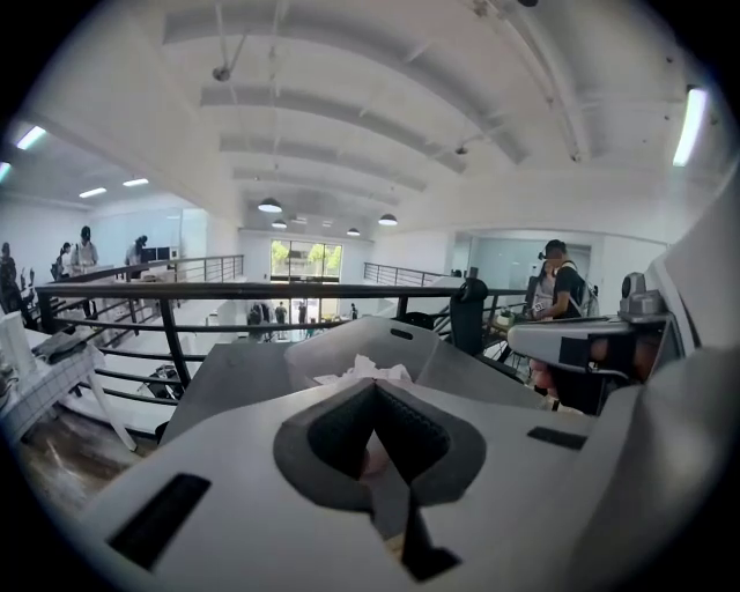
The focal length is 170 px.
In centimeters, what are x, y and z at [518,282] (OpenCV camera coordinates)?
(430.8, -29.9, 427.8)

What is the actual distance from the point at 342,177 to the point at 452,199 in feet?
10.557

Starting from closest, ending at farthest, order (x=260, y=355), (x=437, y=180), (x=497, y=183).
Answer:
(x=260, y=355) < (x=497, y=183) < (x=437, y=180)

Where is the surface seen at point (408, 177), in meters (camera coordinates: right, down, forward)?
(1.076, -3.473, 4.630)

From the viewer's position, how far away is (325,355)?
448mm

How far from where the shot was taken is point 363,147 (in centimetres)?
333.3

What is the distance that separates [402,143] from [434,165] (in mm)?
1329

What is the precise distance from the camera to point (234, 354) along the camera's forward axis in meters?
0.624

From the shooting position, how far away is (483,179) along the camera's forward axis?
342.6 cm

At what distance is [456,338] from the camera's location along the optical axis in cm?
107.0

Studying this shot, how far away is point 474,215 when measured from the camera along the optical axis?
3.779 m

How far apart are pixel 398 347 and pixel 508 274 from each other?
572.5 centimetres

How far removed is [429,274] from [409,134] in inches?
145.25

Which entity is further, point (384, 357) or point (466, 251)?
point (466, 251)

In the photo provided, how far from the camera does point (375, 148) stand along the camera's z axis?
3.339 metres

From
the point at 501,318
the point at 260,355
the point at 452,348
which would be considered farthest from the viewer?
the point at 501,318

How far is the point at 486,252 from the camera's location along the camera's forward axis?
511.7cm

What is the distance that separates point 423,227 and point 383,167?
86.12 inches

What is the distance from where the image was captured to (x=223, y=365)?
1.752ft

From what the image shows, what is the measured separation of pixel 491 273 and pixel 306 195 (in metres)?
6.807

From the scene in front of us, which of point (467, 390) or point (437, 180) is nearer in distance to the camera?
point (467, 390)

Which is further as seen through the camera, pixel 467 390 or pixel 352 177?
pixel 352 177

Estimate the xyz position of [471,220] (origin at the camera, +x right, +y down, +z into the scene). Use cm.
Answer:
(247.2, -183.0, 386.8)
